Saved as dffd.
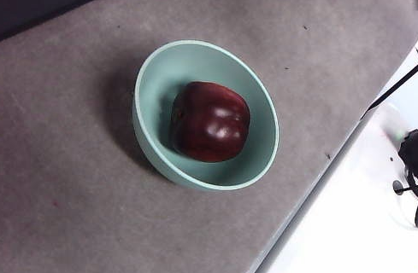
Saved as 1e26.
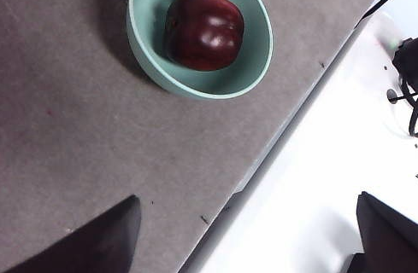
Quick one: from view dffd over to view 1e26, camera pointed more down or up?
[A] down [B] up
A
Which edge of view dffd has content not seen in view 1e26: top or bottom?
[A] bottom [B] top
B
